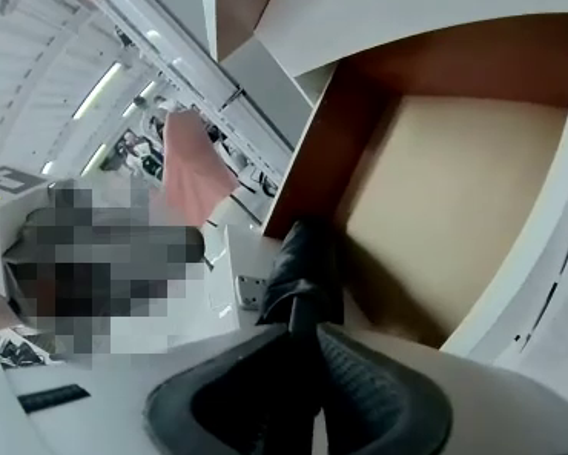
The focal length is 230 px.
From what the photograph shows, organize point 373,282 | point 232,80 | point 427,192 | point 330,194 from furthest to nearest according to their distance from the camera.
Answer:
1. point 232,80
2. point 330,194
3. point 373,282
4. point 427,192

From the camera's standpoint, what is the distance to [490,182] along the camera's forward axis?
15.6cm

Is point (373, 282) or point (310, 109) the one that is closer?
point (373, 282)

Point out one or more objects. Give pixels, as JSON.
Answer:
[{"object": "black folded umbrella", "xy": [298, 278]}]

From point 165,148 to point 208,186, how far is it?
0.341m

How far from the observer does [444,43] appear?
0.132 m

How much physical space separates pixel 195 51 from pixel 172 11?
0.121 meters

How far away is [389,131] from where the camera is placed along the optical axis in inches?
11.54

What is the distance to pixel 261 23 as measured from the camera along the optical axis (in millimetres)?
193

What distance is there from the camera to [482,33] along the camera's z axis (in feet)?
0.309

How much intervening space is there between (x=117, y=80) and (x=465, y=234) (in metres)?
5.066

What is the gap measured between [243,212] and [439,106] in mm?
1619

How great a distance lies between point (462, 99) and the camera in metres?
0.189

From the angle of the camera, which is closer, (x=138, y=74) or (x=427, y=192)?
(x=427, y=192)

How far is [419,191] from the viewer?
0.231m

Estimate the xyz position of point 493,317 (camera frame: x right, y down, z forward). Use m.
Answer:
(0.087, 0.040, 0.073)

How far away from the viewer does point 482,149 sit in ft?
0.543

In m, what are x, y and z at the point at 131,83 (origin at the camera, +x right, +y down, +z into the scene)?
(-2.787, -2.493, 3.355)
